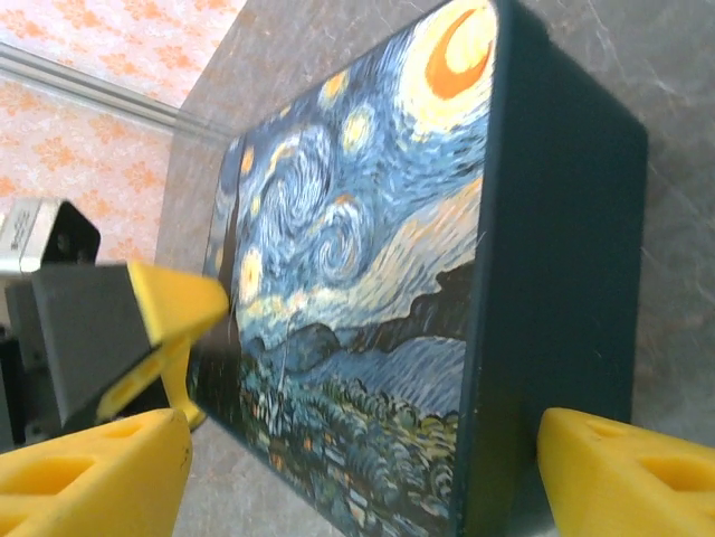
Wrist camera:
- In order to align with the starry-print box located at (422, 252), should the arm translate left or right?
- From what I can see, right.
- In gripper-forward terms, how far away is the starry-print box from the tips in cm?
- Close to 1.9cm.
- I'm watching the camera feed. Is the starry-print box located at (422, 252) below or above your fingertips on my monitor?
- The starry-print box located at (422, 252) appears above the fingertips in the frame.
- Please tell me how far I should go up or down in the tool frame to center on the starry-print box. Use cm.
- Nudge it 3.3cm up.
